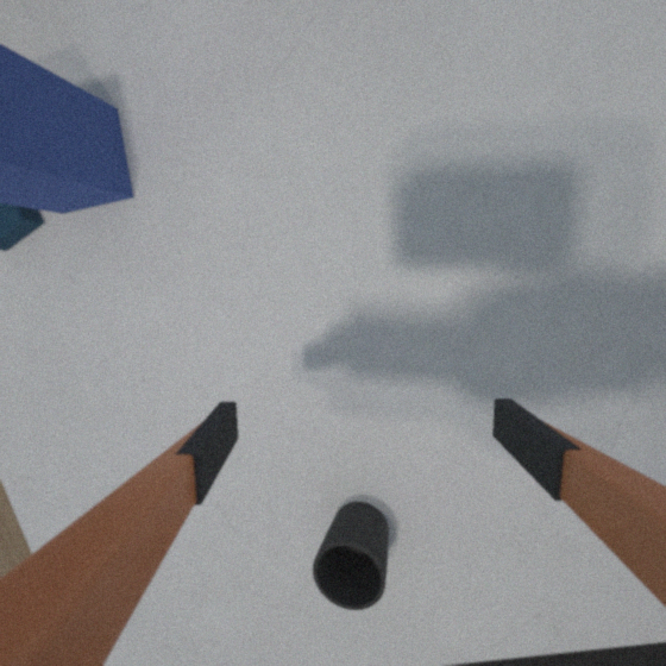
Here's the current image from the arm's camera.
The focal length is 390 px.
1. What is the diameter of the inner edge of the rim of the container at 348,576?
1 inch
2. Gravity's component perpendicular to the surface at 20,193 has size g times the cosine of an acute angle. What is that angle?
90 degrees
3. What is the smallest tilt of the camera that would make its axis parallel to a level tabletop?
75 degrees
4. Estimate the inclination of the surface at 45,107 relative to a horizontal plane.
90 degrees
